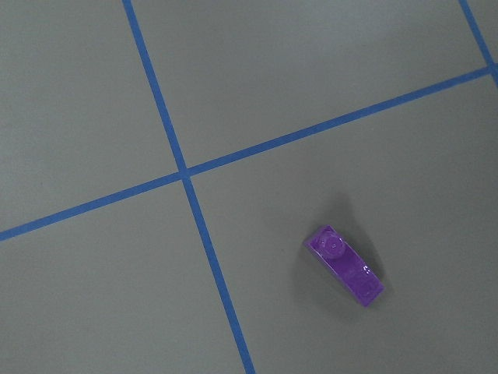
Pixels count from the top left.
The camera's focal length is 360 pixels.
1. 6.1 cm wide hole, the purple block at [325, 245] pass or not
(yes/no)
Yes
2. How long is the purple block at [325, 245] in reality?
9.4 cm
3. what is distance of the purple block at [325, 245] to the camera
36.2 cm
